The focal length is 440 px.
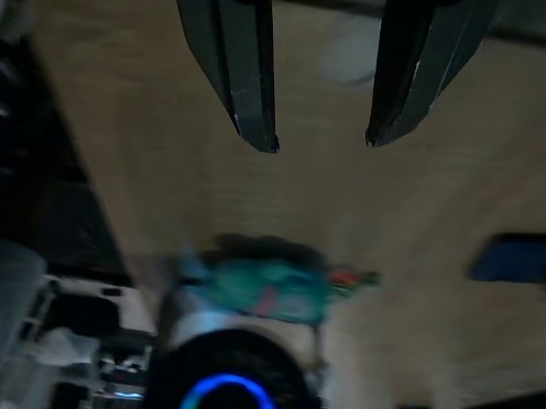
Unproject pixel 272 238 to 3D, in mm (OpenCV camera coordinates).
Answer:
(-1, 24, 319)

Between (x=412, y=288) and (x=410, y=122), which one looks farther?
(x=412, y=288)

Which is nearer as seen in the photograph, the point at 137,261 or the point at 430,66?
the point at 430,66

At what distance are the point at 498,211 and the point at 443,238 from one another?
0.046 metres

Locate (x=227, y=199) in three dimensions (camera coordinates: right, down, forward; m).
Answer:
(-0.030, -0.003, 0.286)

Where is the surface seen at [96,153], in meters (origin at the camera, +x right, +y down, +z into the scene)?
(-0.101, -0.029, 0.251)

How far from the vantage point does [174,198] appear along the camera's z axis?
0.288m

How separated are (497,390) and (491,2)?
99.4 centimetres

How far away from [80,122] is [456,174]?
205mm

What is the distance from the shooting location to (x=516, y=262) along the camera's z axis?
334 millimetres

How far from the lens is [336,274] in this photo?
367 mm

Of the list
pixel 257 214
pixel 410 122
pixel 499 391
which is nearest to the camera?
pixel 410 122

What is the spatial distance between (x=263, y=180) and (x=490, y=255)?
191 mm

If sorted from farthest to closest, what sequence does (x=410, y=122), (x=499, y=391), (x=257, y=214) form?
(x=499, y=391)
(x=257, y=214)
(x=410, y=122)

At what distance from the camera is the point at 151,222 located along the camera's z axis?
0.315m

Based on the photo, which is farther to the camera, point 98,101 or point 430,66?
point 98,101

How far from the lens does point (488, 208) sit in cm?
27.7

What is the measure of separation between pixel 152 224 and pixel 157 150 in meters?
0.089

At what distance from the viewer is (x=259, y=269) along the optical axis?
0.334 m

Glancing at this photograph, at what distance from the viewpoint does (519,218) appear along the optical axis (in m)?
0.286

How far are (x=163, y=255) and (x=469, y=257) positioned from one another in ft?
0.788

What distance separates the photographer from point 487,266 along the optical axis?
13.62 inches

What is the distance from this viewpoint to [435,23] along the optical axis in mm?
68
